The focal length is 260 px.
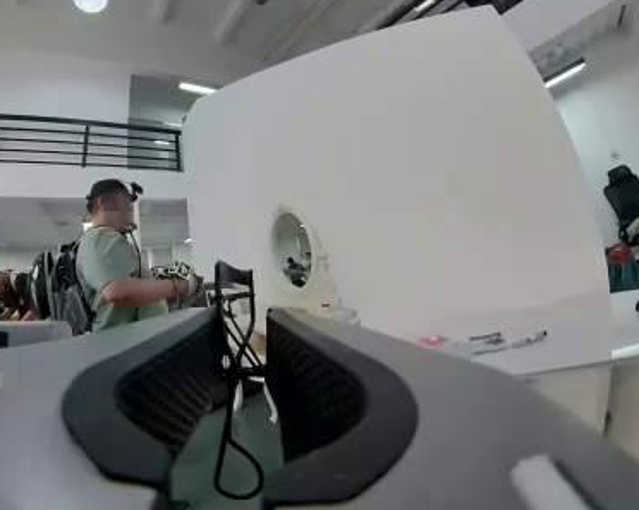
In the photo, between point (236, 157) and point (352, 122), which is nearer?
point (352, 122)

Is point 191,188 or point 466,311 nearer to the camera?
point 466,311

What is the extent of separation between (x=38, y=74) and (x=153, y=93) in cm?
217.1

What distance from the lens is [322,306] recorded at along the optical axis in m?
1.656

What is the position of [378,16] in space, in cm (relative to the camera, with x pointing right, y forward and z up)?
(164.0, 424.4, 496.6)

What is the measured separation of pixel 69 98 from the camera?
230.3 centimetres

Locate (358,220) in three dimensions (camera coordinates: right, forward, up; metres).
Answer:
(0.230, 1.557, 0.197)

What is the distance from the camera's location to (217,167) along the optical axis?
8.919ft

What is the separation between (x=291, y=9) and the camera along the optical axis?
148.30 inches

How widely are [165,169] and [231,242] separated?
6.541 feet

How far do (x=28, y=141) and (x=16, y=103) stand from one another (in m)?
0.761

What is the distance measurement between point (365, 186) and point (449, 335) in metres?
0.868

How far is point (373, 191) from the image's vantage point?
1452mm

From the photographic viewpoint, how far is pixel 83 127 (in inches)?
98.38

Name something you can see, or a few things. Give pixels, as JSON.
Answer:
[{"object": "table", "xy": [595, 333]}]

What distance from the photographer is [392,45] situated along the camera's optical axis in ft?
3.792

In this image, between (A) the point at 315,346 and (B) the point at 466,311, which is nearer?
(A) the point at 315,346

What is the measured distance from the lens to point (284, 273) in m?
2.083
